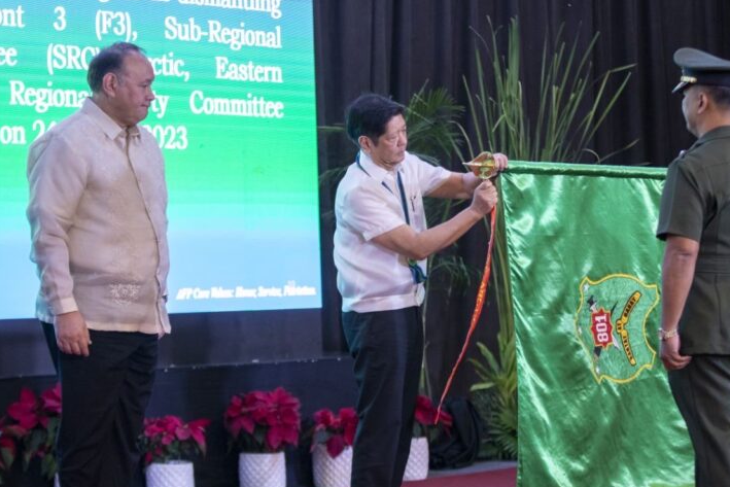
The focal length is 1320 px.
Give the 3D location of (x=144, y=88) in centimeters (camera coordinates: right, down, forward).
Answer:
(-59, -42, 353)

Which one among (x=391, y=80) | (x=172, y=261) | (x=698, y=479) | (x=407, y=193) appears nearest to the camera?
(x=698, y=479)

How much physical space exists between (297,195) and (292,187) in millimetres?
37

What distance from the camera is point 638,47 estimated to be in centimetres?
784

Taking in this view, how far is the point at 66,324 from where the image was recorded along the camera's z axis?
3.29 m

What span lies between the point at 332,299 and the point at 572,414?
2418 millimetres

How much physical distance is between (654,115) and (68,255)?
202 inches

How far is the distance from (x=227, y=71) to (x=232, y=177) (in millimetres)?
450

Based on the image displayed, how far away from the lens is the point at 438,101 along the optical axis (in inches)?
236

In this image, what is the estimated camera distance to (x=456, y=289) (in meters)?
6.73

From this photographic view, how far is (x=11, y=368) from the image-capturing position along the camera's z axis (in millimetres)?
5052

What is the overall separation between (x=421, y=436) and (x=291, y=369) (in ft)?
2.21

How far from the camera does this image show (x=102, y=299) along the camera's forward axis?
134 inches

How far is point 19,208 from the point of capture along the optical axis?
5.06 metres

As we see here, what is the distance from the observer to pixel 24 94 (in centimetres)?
506

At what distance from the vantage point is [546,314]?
3974mm

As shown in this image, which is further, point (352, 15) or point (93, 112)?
point (352, 15)

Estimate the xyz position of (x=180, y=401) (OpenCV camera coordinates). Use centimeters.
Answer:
(-74, 63, 530)

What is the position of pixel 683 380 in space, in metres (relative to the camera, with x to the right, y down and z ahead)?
(0.78, 0.34, 3.22)

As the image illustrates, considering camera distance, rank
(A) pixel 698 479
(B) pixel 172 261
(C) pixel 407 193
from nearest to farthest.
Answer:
1. (A) pixel 698 479
2. (C) pixel 407 193
3. (B) pixel 172 261

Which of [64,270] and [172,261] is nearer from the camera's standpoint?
[64,270]

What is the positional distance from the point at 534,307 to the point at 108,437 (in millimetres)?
1323

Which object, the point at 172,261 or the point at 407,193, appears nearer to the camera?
the point at 407,193
